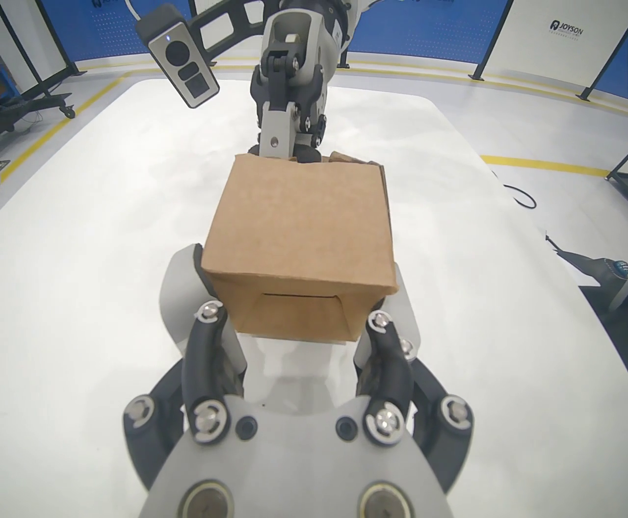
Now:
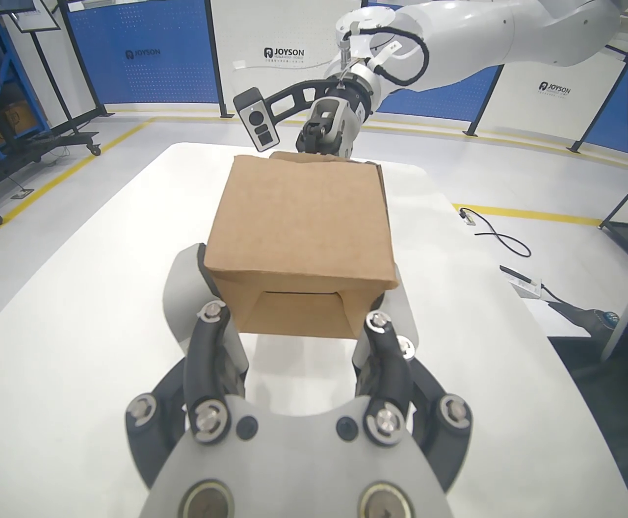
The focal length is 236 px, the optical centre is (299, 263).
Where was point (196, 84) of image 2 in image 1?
hidden
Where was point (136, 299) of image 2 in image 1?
[87, 253]
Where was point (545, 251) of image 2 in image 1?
[550, 202]
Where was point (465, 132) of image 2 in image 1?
[471, 76]
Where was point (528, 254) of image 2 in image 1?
[533, 205]
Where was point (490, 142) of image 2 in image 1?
[497, 86]
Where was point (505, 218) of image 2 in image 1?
[510, 167]
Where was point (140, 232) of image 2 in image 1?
[94, 180]
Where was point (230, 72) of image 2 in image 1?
hidden
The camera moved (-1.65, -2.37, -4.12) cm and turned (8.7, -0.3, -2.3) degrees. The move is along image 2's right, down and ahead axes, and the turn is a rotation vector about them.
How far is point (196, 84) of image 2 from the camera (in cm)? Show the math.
In image 1: hidden, so can't triangulate
Estimated depth ≈ 248.7 cm
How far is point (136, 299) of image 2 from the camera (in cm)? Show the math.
In image 1: (87, 253)
Lens distortion: too large to triangulate
Estimated depth ≈ 24.4 cm
